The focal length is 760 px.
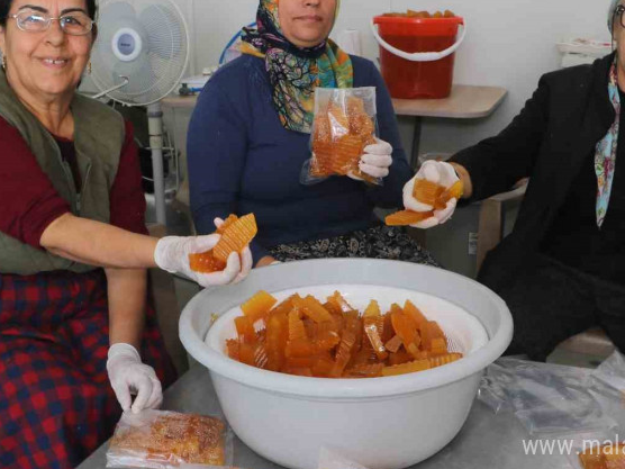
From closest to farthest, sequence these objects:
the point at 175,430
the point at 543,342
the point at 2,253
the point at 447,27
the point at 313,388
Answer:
the point at 313,388, the point at 175,430, the point at 2,253, the point at 543,342, the point at 447,27

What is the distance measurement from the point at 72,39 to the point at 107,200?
347 mm

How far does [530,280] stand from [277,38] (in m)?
0.93

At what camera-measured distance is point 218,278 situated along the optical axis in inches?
46.6

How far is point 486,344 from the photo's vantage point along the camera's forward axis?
1046 mm

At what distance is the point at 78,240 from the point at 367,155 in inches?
27.7

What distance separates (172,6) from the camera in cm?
283

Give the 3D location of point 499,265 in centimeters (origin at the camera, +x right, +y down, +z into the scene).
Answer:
(50, 8, 203)

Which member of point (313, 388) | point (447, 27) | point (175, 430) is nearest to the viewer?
point (313, 388)

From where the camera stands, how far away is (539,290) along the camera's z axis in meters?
1.99

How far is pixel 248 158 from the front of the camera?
2.01 meters

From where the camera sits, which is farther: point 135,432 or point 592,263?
point 592,263

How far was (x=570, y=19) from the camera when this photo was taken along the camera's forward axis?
3274 mm

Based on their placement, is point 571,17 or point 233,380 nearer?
point 233,380

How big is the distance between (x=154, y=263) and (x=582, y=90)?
1.22 metres

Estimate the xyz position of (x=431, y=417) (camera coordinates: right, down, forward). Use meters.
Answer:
(0.16, 0.24, 1.01)

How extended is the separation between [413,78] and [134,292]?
1771mm

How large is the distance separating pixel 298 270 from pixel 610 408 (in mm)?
573

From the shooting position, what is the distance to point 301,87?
2048 millimetres

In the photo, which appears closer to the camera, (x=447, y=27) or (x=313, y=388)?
(x=313, y=388)

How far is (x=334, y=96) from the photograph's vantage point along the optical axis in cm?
174

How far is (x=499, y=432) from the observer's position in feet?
3.80

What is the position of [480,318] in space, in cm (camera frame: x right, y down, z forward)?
(27, 14, 122)
